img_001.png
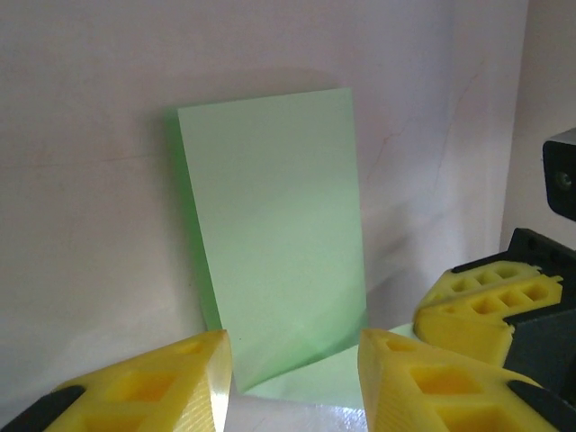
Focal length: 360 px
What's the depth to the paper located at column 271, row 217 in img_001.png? 148 mm
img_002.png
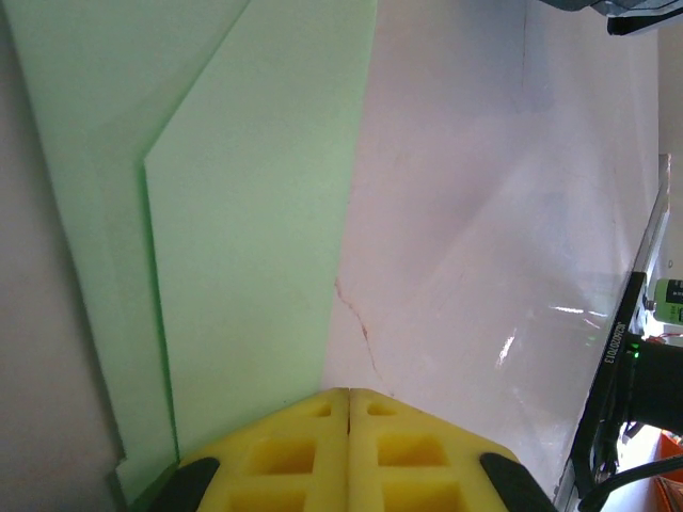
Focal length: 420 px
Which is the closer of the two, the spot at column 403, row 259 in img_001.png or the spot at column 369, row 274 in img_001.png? the spot at column 369, row 274 in img_001.png
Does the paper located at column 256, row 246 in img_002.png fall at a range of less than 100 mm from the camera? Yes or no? yes
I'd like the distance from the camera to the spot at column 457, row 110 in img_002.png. 130 mm
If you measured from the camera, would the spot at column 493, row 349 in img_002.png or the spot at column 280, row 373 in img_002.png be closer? the spot at column 280, row 373 in img_002.png
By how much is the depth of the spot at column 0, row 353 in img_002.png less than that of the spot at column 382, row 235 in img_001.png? 177 mm
